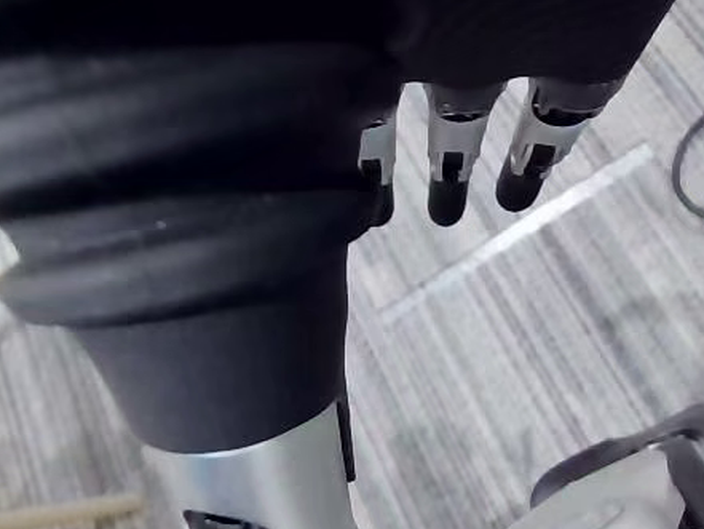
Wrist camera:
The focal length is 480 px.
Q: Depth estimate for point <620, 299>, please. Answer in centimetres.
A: roughly 44.8cm
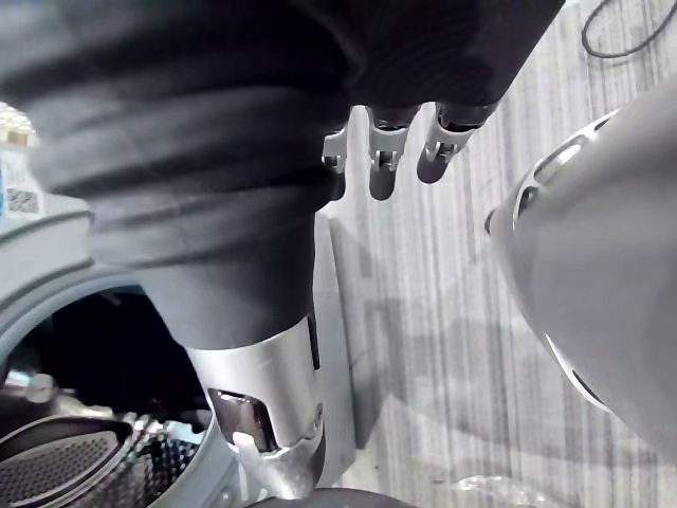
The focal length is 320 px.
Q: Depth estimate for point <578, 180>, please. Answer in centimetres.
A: roughly 14.0cm
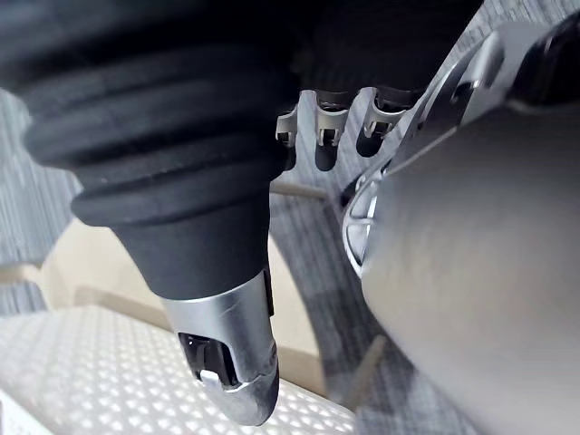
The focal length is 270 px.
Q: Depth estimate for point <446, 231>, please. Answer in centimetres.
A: roughly 9.2cm
